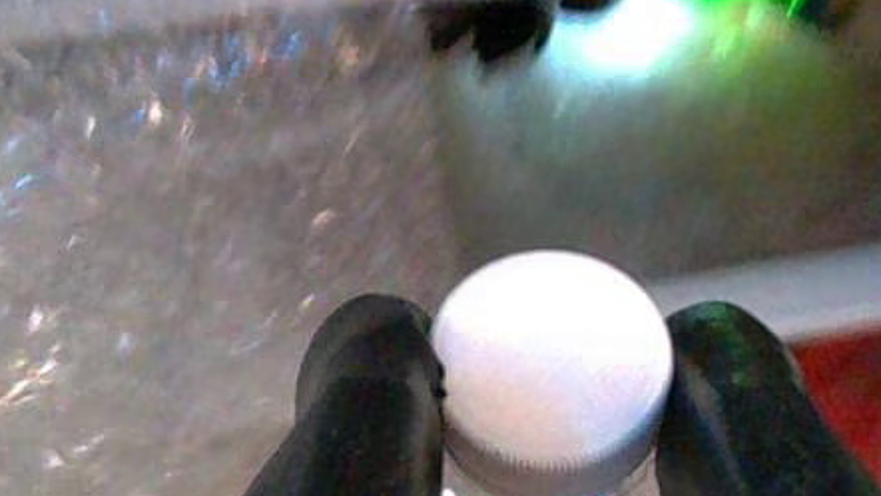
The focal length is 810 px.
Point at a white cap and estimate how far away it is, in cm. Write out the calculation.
Location: (551, 341)
Endpoints: (447, 395), (671, 362)
Span in the image = √((671 - 447)² + (395 - 362)²) = 226 px
Real span ≈ 2.5 cm
Depth = focal length × real span / span in the image = 810 × 2.5 / 226 = 9.0 cm
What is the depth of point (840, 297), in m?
0.307
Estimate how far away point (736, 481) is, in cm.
6.9
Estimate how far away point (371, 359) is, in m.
0.085
